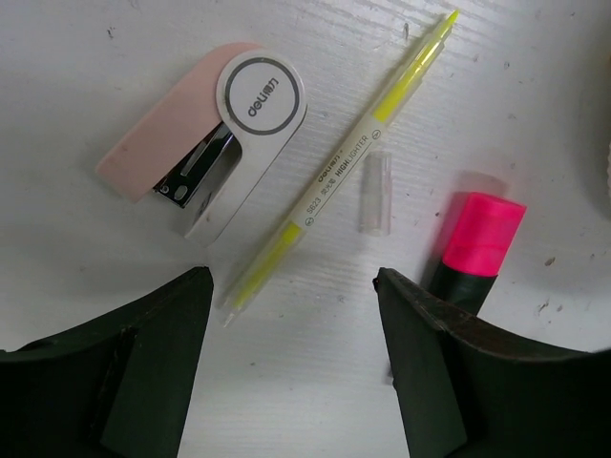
Looking through the camera, the spot at pixel <160, 202> is about 139 mm away.
Looking through the camera, the spot at pixel <348, 93> is about 137 mm away.
Looking through the camera, the spot at pixel <389, 107> is about 139 mm away.
Looking through the camera, the spot at pixel <158, 213> is about 140 mm away.
Looking through the camera, the spot at pixel <42, 28> is about 112 mm away.
Looking through the camera, the spot at pixel <77, 223> is about 136 mm away.
The photo places the spot at pixel <197, 386> at a depth of 174 mm.
